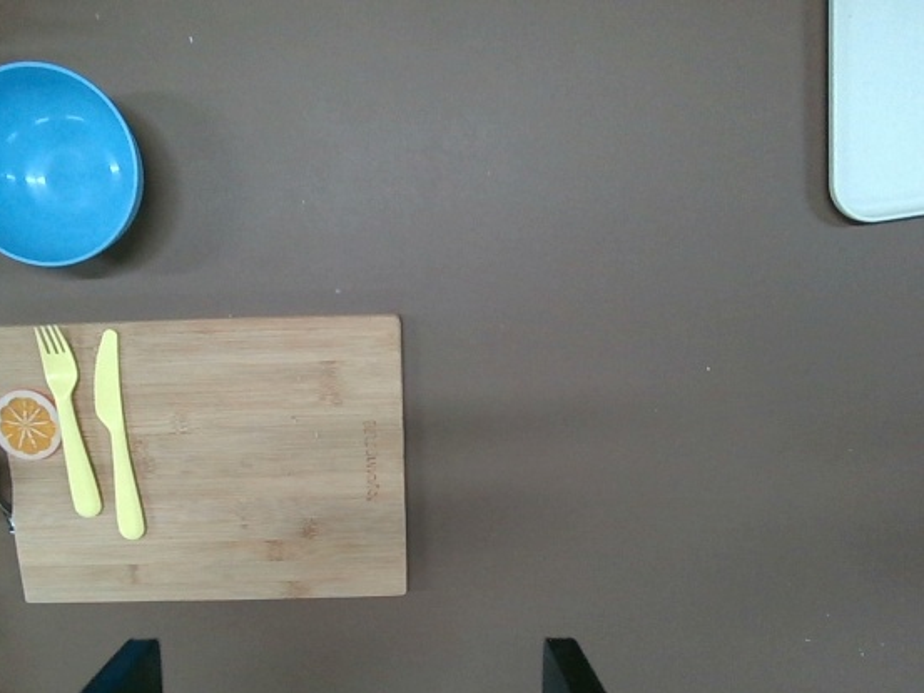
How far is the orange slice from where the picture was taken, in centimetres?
52

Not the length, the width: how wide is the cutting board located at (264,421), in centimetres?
33

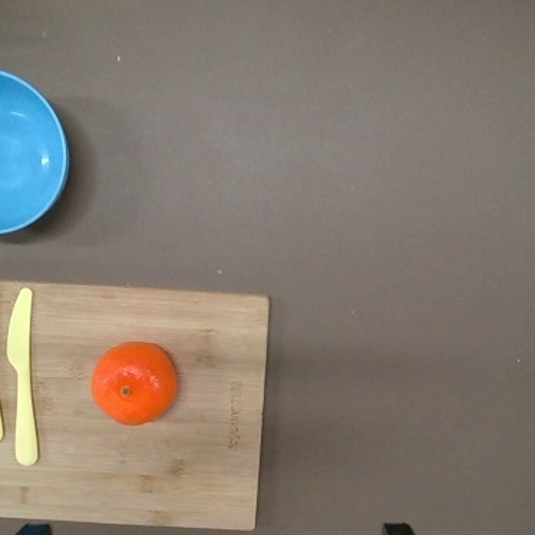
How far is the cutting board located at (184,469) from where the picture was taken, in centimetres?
55

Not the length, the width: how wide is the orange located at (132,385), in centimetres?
7

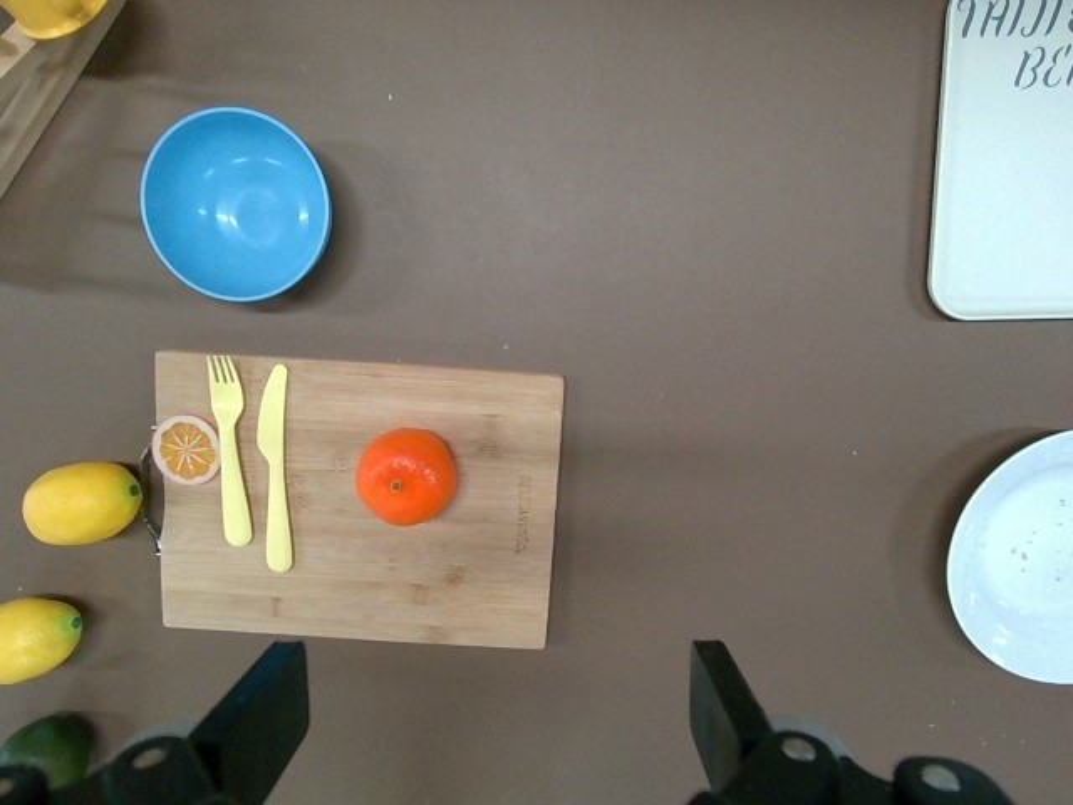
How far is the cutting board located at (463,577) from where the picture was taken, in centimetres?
55

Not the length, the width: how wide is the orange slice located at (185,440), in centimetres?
5

